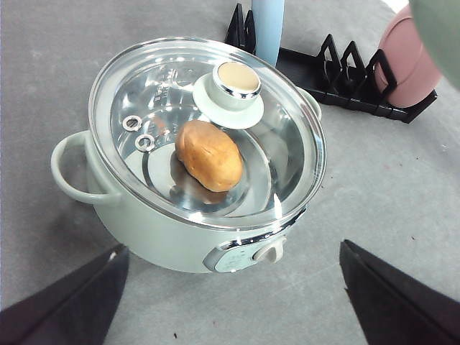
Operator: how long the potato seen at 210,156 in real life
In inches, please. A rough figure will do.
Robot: 3 inches
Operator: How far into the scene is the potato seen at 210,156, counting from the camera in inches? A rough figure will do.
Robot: 14 inches
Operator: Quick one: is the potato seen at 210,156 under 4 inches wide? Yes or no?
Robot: yes
